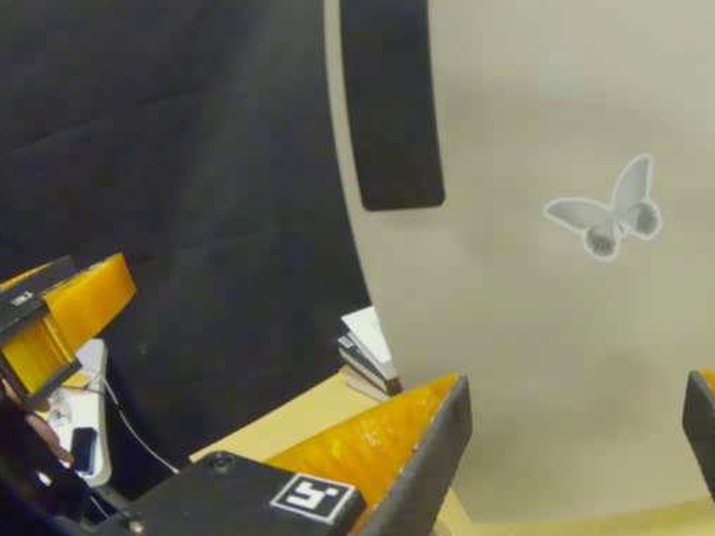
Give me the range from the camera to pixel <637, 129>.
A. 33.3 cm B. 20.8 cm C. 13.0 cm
C
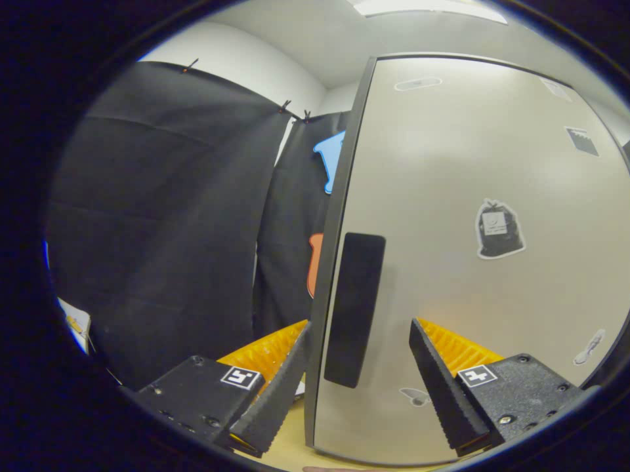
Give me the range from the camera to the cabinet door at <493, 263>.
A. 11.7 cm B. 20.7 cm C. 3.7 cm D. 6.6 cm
A
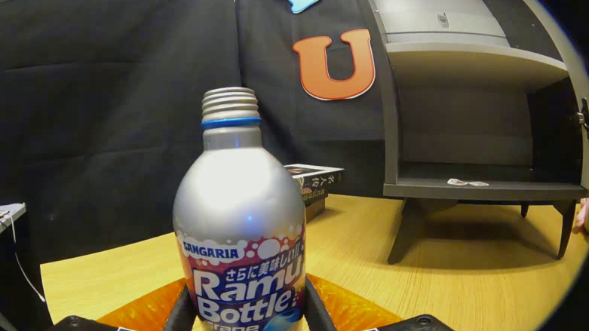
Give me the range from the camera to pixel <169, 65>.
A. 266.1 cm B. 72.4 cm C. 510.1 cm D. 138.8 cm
B
